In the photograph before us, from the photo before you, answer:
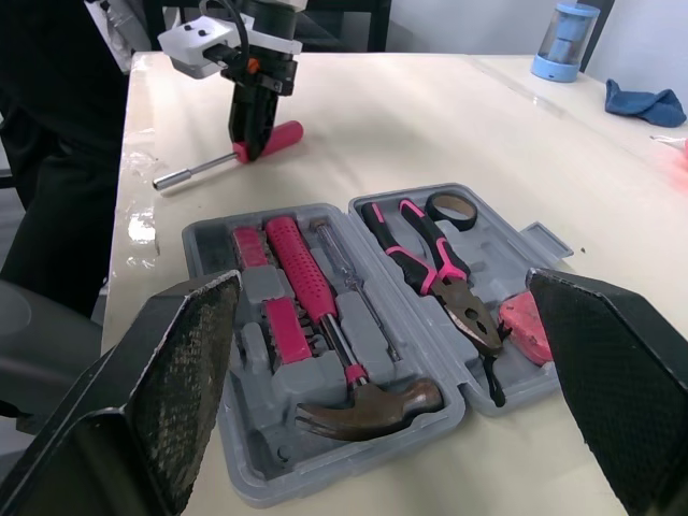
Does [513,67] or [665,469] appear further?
[513,67]

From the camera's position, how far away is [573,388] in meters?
0.082

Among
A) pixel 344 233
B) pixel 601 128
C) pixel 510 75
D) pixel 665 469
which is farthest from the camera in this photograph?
pixel 510 75

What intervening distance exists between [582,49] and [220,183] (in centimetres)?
68.5

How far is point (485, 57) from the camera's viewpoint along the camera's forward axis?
0.846m

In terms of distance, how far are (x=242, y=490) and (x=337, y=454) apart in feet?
0.145

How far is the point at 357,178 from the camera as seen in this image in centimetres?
43.2

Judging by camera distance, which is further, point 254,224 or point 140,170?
point 140,170

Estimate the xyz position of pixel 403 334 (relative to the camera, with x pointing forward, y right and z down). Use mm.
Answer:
(251, 36, 48)

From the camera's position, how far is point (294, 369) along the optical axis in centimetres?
22.5

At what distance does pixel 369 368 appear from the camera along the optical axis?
23.0 centimetres

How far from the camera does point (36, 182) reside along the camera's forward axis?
2.927 feet

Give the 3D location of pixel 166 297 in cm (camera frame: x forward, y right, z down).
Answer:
(7.4, -3.1, 0.8)

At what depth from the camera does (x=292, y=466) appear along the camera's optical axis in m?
0.202

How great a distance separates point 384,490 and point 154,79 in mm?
594

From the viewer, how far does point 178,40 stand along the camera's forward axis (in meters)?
0.324

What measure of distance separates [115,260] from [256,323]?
130 millimetres

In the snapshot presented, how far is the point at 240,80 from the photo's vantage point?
363 millimetres

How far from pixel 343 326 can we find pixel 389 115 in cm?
39.1

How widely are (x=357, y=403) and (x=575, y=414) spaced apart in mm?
144

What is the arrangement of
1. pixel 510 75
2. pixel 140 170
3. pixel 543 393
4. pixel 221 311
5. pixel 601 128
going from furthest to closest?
pixel 510 75 → pixel 601 128 → pixel 140 170 → pixel 543 393 → pixel 221 311

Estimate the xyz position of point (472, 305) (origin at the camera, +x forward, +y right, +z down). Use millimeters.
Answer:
(271, 82, 33)
